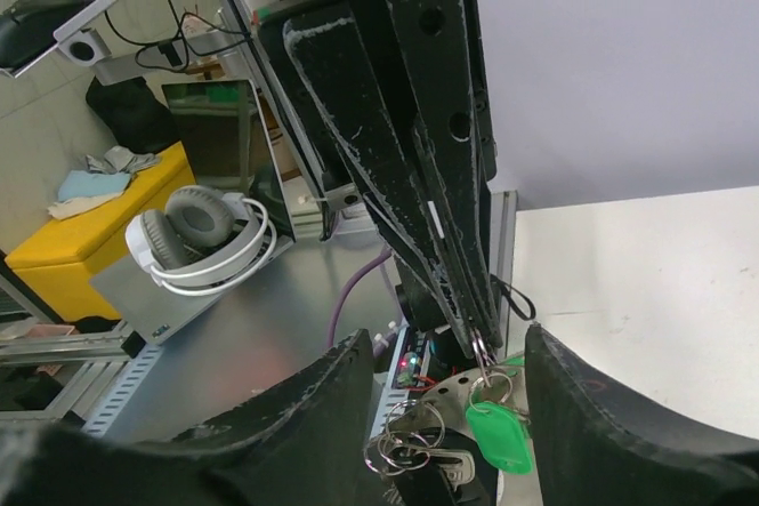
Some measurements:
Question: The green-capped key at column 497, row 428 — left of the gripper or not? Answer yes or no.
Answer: no

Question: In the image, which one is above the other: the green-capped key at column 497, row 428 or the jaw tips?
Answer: the jaw tips

